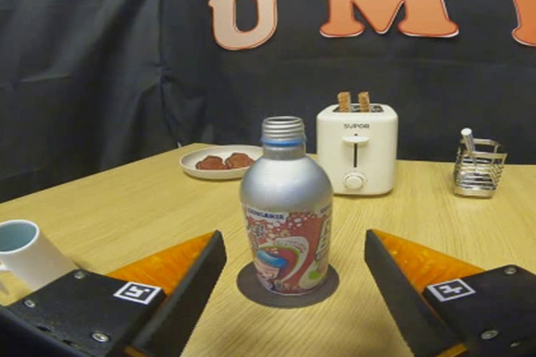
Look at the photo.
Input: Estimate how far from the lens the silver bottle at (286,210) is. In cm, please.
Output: 18.8
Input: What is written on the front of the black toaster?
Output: The toaster is white; it reads "SUPOR".
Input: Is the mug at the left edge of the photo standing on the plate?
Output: No, the mug is not on the plate.
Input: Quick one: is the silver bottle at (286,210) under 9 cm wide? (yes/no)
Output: Yes
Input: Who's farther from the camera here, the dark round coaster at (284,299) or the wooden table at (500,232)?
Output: wooden table
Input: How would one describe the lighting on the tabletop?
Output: Bright and fairly even.
